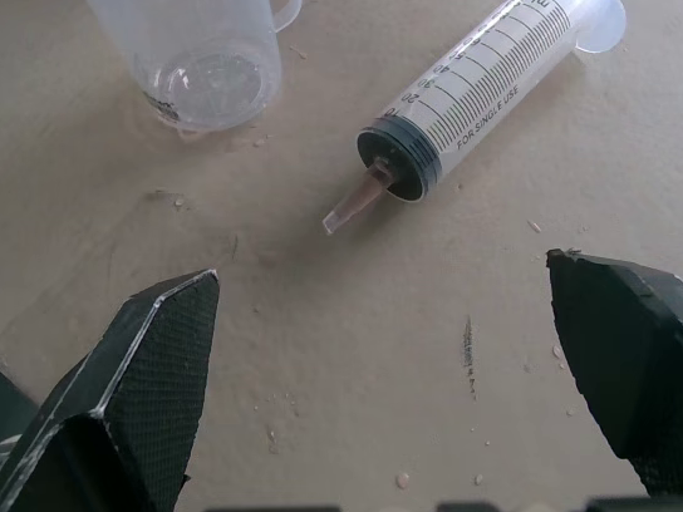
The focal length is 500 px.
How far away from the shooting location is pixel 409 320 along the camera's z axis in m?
0.210

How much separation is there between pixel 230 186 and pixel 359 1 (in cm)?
14.7

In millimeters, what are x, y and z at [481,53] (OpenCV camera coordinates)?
(65, -93, 228)

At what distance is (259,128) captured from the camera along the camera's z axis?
0.841 ft

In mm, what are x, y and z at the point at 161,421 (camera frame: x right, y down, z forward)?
(-26, 24, 71)

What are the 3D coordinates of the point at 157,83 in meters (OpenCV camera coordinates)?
(-0.087, -0.082, 0.232)

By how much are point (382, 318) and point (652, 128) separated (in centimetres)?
17.3

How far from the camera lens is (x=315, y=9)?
29.5 centimetres

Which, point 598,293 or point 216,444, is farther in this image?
point 216,444

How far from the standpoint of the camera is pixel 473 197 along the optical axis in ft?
0.773

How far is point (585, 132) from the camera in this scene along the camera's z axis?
252 millimetres

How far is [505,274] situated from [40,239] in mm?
215

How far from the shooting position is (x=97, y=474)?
6.0 centimetres

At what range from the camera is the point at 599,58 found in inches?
10.84

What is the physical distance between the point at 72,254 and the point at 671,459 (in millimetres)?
235

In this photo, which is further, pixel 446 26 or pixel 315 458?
pixel 446 26

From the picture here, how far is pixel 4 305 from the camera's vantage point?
21.6cm

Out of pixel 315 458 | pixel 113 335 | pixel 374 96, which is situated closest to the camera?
pixel 113 335

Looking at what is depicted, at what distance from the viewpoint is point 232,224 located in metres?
0.231

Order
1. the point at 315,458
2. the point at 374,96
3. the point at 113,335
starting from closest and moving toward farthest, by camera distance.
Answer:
the point at 113,335, the point at 315,458, the point at 374,96

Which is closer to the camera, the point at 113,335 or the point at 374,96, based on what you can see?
the point at 113,335

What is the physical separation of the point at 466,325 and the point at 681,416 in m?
0.145

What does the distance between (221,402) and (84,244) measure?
10.2 centimetres
